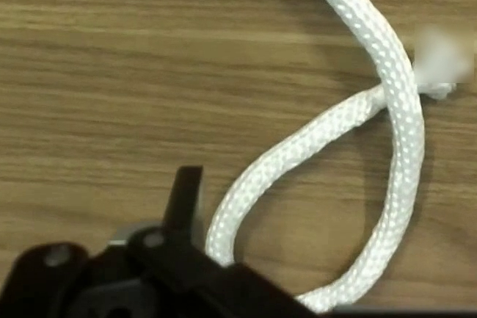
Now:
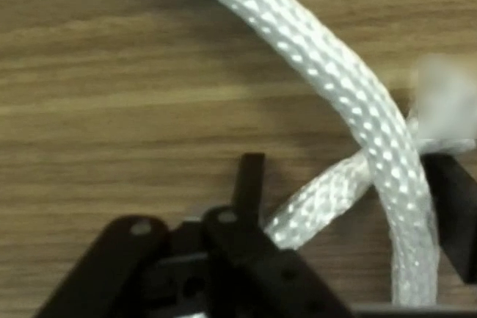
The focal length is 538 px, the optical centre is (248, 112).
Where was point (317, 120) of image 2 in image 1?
[349, 63]
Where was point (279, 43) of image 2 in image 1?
[339, 5]
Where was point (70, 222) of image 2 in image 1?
[176, 113]
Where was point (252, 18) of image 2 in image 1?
out of view
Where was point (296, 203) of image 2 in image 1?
[328, 115]
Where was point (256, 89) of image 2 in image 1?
[312, 38]
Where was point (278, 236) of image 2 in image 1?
[315, 134]
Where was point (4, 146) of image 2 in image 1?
[142, 56]
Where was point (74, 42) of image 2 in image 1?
out of view
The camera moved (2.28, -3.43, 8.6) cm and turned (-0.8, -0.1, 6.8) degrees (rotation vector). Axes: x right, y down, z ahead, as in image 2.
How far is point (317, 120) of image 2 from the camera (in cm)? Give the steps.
Same point in image 1: (349, 63)
Lens distortion: small
With the camera's turn undone = (349, 63) rotated by (0.8, 0.1, -6.8) degrees = (343, 44)
Disparity in y = 44 - 120 = -76 px
Pixels from centre = 44 - 112 = -68 px
Depth = (focal length * move down - pixels from centre * move ahead) / disparity = (538 * (-3.43) - (-68) * 8.6) / (-76) = (-1845.34 - (-584.8)) / (-76) = -1260.54 / (-76) = 16.6 cm
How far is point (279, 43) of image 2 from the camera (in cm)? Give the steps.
Same point in image 1: (339, 5)
Lens distortion: small
With the camera's turn undone = (339, 5) rotated by (0.8, 0.1, -6.8) degrees = (326, -13)
Disparity in y = -13 - 43 = -56 px
Pixels from centre = -13 - 112 = -125 px
Depth = (focal length * move down - pixels from centre * move ahead) / disparity = (538 * (-3.43) - (-125) * 8.6) / (-56) = (-1845.34 - (-1075)) / (-56) = -770.34 / (-56) = 13.8 cm
